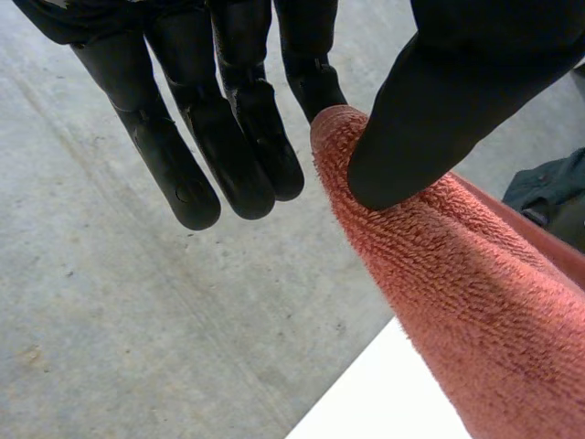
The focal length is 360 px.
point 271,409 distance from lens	695 mm.
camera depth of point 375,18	1079 mm.
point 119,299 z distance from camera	650 mm.
